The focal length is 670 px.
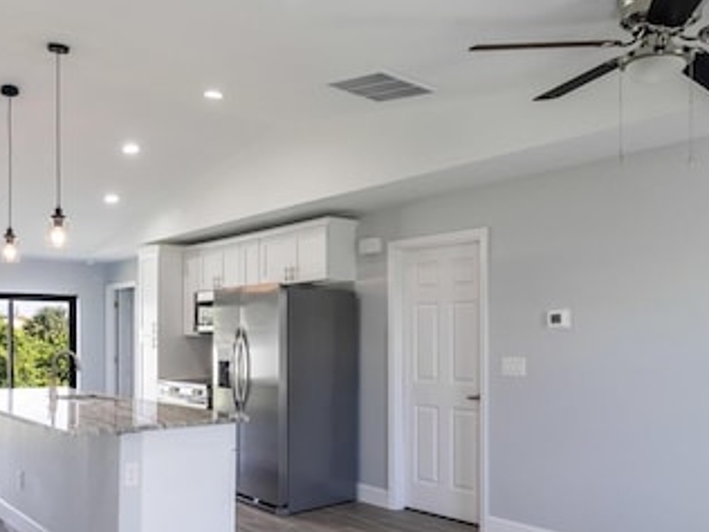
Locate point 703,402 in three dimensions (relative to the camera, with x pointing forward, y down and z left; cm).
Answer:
(389, 77, -187)

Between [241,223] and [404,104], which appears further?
[241,223]

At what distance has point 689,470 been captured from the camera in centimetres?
389

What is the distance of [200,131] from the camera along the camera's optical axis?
515 centimetres

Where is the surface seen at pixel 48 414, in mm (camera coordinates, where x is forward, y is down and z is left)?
(3659, 874, 1819)

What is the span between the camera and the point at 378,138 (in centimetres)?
474

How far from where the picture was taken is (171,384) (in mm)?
6414

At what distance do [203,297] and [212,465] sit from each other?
3.10 m

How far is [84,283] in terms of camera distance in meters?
8.89

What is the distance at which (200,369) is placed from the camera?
6872 mm

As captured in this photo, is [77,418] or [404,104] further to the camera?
[404,104]

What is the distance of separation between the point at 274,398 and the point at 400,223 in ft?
5.61

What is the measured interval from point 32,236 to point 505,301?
5.16 meters

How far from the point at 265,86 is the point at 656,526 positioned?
3.42 m

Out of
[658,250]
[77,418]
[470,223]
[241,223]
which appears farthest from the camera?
[241,223]

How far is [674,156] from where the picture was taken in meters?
4.13

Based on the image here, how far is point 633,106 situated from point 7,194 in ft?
16.8

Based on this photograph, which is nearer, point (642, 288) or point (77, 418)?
point (77, 418)

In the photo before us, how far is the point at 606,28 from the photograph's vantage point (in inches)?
127

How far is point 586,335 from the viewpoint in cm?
439

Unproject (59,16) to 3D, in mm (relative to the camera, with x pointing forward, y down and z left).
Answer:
(3136, -1168, 1407)

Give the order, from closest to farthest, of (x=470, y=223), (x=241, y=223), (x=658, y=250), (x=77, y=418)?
1. (x=77, y=418)
2. (x=658, y=250)
3. (x=470, y=223)
4. (x=241, y=223)

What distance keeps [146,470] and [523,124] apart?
2835mm
